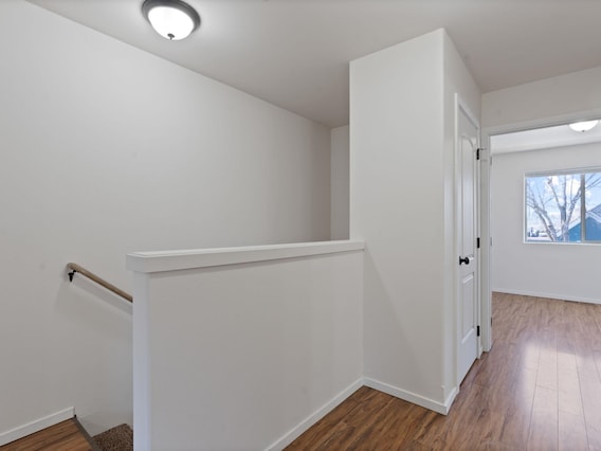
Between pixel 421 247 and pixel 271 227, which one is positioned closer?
pixel 421 247

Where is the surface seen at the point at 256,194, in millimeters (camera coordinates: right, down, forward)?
(-459, -326, 3367)

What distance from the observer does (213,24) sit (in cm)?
212

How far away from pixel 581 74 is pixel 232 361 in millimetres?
3557

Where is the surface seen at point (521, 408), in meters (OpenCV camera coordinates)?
(1.51, 1.25, 2.23)

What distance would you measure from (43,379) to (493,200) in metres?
6.73

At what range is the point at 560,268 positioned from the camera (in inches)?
212

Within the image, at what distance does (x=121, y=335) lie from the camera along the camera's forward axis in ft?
7.36

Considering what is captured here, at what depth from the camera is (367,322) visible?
2.52 metres

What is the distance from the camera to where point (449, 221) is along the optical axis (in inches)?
88.3

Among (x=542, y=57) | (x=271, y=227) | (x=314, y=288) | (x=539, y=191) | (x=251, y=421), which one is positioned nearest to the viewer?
(x=251, y=421)

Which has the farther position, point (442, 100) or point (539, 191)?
point (539, 191)

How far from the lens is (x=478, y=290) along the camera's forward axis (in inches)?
122

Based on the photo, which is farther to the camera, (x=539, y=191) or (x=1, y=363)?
(x=539, y=191)

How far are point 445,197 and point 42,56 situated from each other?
2686 mm

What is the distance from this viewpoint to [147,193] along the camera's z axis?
8.01ft

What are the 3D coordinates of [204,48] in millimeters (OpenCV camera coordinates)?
(-716, -1325, 2405)

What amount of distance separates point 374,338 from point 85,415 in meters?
2.04

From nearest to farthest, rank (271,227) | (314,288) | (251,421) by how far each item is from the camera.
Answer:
(251,421), (314,288), (271,227)

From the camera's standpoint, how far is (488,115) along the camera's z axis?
3224mm

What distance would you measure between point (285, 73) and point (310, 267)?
180cm

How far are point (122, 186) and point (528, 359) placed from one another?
3793mm

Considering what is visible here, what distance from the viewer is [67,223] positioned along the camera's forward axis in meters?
2.03
